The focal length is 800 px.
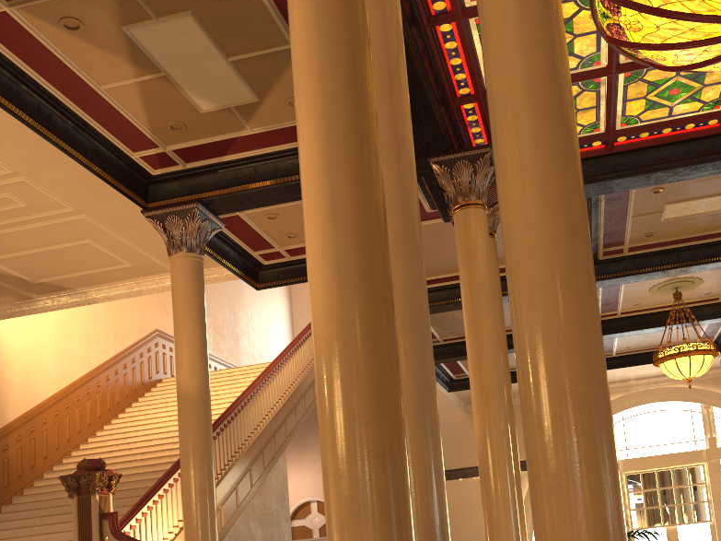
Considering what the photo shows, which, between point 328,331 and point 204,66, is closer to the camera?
point 328,331

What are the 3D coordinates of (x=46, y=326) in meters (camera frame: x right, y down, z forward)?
(-5.52, 1.06, 15.00)

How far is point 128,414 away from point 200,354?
829cm

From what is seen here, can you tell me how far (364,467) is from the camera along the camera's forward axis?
3.02 meters

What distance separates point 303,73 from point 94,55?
4.24 m

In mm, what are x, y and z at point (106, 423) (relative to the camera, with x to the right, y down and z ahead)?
(-4913, 2994, 15980)

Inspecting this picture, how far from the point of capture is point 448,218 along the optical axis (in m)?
10.1

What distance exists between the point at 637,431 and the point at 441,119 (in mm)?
17942

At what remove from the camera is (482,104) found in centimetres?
818

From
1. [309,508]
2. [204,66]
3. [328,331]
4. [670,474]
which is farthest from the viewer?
[670,474]

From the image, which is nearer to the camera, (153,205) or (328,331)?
(328,331)

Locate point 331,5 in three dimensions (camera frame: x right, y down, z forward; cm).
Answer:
(-12, -108, 369)

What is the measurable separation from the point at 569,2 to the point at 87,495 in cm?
667

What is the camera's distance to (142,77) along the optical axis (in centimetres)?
763

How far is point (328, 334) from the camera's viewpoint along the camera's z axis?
3242mm

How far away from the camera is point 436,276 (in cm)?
1295

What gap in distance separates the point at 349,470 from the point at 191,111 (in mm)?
5788

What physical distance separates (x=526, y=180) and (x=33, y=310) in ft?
37.2

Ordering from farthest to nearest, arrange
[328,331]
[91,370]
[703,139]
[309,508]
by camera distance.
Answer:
[309,508], [91,370], [703,139], [328,331]

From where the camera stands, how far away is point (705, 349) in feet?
44.0

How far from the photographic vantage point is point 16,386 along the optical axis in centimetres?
1385

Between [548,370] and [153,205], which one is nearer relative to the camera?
[548,370]

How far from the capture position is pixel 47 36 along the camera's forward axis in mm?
7081
